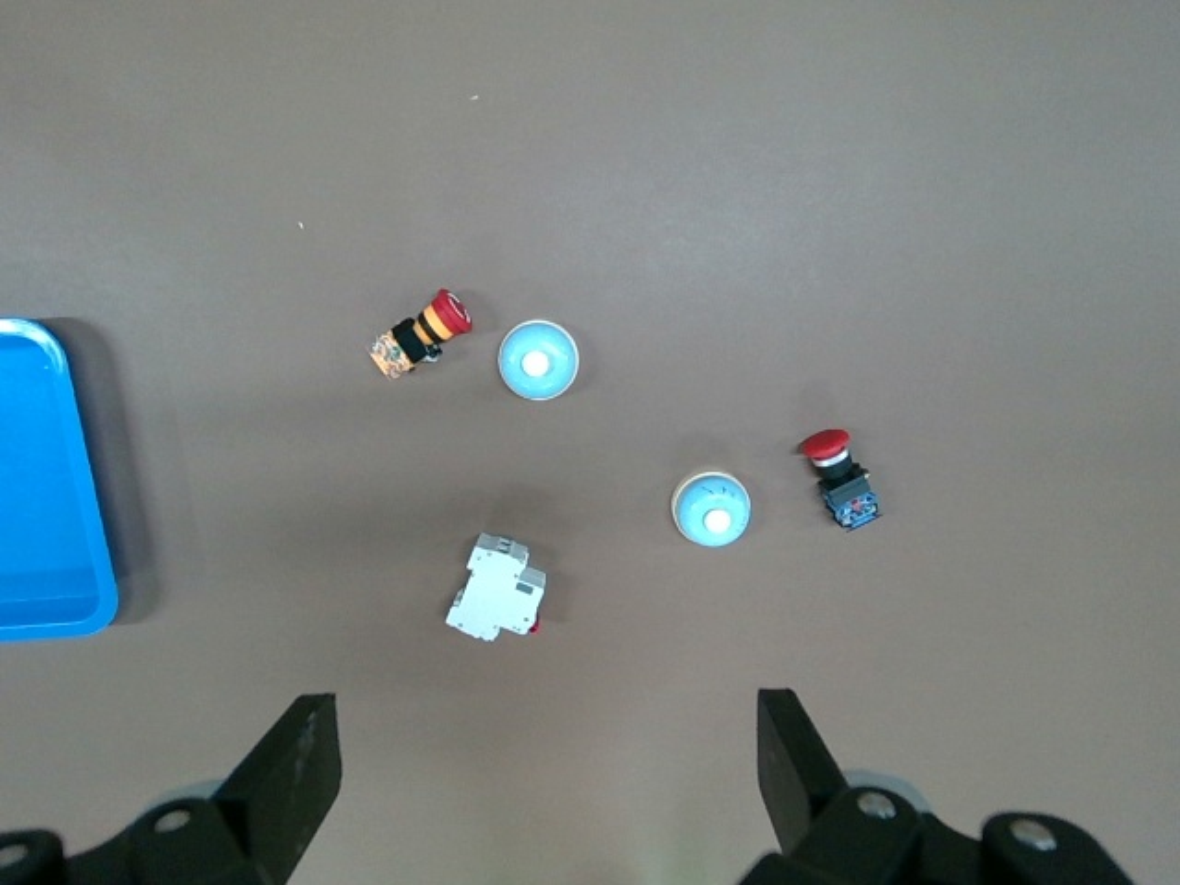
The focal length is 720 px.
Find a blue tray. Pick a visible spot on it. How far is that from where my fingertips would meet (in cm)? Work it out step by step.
Where the fingertips would meet: pixel (547, 705), depth ~ 16.4 cm
Blue tray: pixel (59, 590), depth ~ 61.0 cm
Forward = object depth - fingertip depth = 61.0 - 16.4 = 44.6 cm
Right of the fingertips ~ -45.1 cm
Down from the fingertips ~ 6.6 cm
Straight-line distance = sqrt(forward**2 + right**2 + down**2) = sqrt(44.6**2 + (-45.1)**2 + 6.6**2) = 63.8 cm
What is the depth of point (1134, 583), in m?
0.618
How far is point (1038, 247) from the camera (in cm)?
56.1
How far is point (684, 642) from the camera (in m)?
0.630
